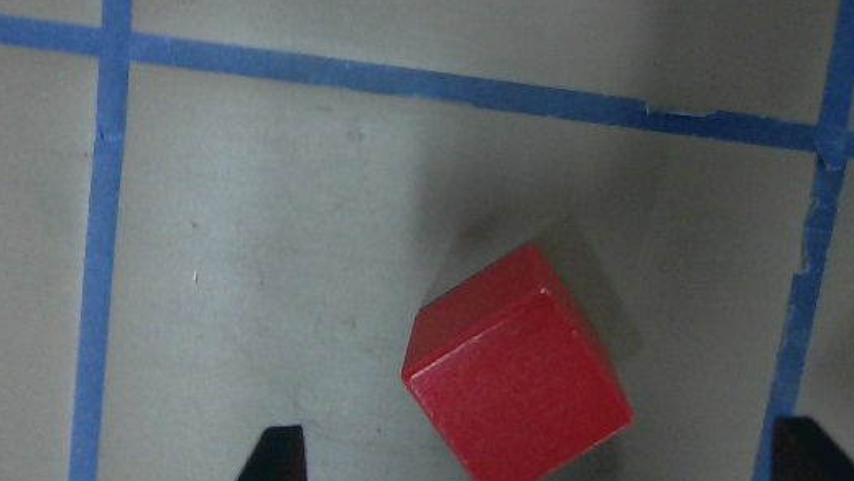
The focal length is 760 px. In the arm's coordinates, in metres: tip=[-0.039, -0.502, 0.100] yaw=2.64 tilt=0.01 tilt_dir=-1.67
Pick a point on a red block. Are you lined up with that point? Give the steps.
Red block: at (507, 366)
Spot straight below the gripper: (520, 354)
Offset right in the image: about -0.004 m
Offset up in the image: about -0.003 m
Image right, in the arm's axes = (cos(yaw), sin(yaw)) = (cos(2.64), sin(2.64)) = (-0.877, 0.481)
Image up, in the arm's axes = (-sin(yaw), cos(yaw)) = (-0.481, -0.877)
Move = offset right * image right + offset up * image up = -0.004 * (-0.877, 0.481) + (-0.003) * (-0.481, -0.877) = (0.005, 0.001) m
Goal = tip + move = (-0.039, -0.502) + (0.005, 0.001) = (-0.034, -0.501) m
Length of the move = sqrt(0.005^2 + 0.001^2) = 0.005 m
Lined up (within 0.02 m)? 0.005 < 0.02, so yes
